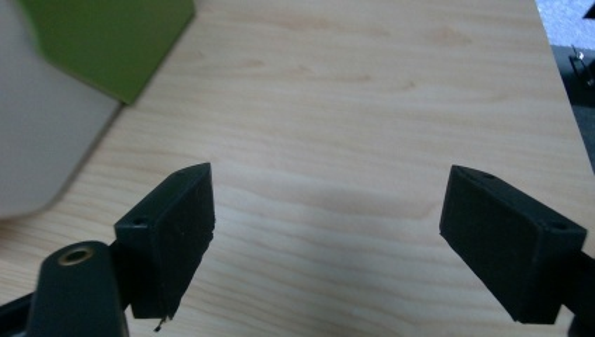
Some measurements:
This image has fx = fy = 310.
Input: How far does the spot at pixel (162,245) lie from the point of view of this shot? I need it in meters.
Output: Approximately 0.067 meters
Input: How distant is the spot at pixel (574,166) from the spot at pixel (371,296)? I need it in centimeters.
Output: Approximately 15.4 centimeters
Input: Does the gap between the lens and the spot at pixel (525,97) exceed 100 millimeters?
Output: Yes
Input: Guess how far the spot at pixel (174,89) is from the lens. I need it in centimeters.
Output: Approximately 22.8 centimeters
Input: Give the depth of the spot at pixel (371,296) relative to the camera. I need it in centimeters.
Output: Approximately 14.8 centimeters
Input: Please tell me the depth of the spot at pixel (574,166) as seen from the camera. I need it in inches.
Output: Approximately 7.3 inches
